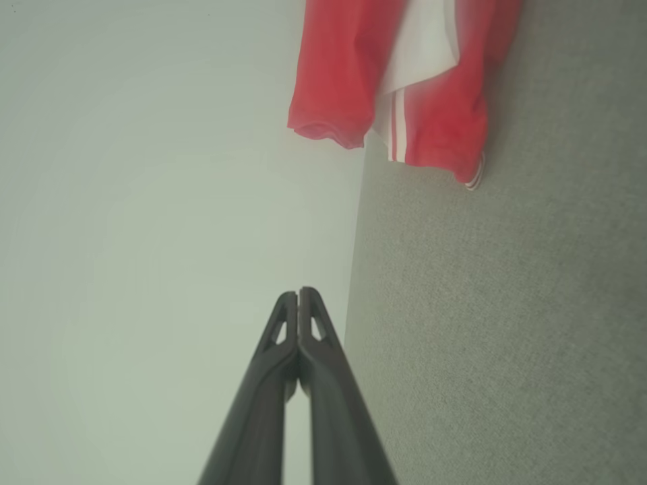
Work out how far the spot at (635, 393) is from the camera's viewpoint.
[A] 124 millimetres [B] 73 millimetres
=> A
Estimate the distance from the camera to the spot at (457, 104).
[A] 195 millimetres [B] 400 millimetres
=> A
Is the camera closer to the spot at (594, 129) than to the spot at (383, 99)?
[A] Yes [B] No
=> A
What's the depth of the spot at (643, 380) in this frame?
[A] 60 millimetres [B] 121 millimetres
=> B
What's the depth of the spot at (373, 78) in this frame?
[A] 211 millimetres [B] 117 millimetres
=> A
